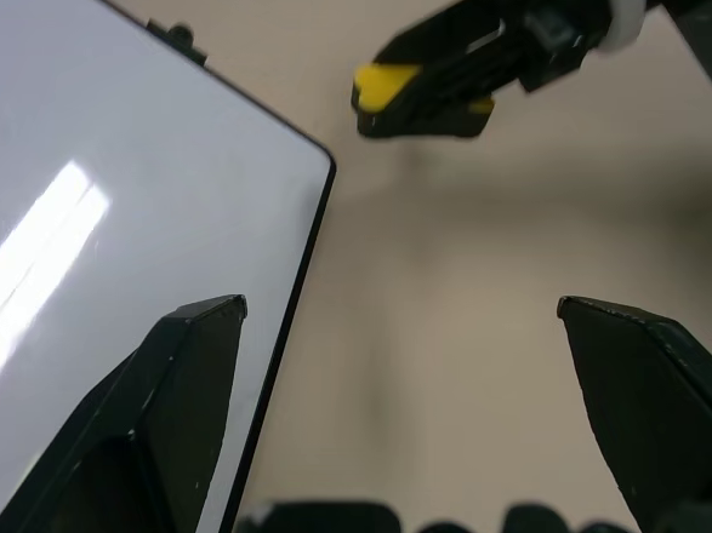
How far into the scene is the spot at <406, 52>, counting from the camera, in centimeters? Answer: Roughly 22.7 centimeters from the viewpoint.
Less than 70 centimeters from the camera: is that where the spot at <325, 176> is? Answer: Yes.
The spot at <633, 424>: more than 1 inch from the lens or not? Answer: Yes.
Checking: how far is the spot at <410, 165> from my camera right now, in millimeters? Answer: Estimated at 288 millimeters.
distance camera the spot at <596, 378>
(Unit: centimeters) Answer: It's about 8.8 centimeters away.
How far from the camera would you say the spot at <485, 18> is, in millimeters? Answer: Depth: 219 millimeters.
